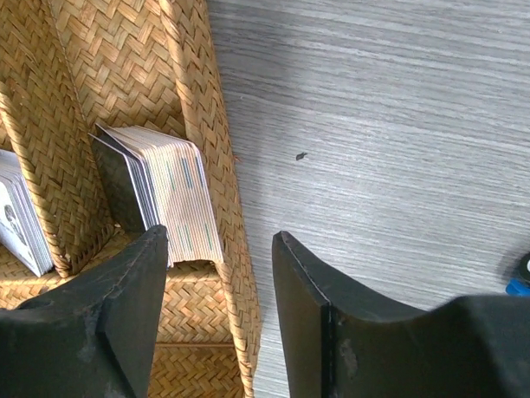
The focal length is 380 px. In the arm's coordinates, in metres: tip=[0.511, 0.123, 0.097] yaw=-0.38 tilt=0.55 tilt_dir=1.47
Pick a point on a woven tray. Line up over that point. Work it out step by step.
Woven tray: pixel (3, 63)
Where the gripper would land: (229, 207)
Error right in the image: about -0.101 m
Error up in the image: about 0.063 m
Image right, in the arm's axes = (cos(yaw), sin(yaw)) = (cos(-0.38), sin(-0.38)) = (0.929, -0.371)
Image up, in the arm's axes = (-sin(yaw), cos(yaw)) = (0.371, 0.929)
Move = error right * image right + error up * image up = -0.101 * (0.929, -0.371) + 0.063 * (0.371, 0.929) = (-0.070, 0.096) m
Goal = tip + move = (0.511, 0.123) + (-0.070, 0.096) = (0.441, 0.219) m
Distance to move = sqrt((-0.070)^2 + 0.096^2) = 0.119 m
Lined up before the move (within 0.02 m)? 0.119 >= 0.02, so no
